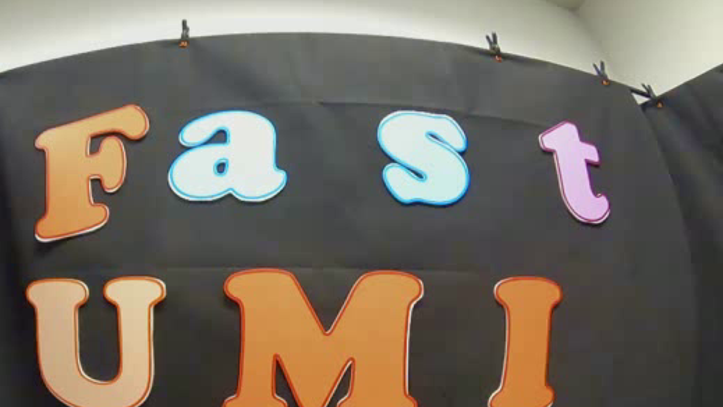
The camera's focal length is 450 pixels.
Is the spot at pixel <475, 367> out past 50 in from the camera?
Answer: no
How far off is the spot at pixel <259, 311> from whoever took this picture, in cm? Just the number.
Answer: 75.1
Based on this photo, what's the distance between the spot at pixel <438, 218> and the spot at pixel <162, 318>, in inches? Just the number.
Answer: 22.6
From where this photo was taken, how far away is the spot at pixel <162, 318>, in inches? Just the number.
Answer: 28.5
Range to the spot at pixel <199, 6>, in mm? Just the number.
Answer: 1072
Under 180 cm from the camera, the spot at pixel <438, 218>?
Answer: yes
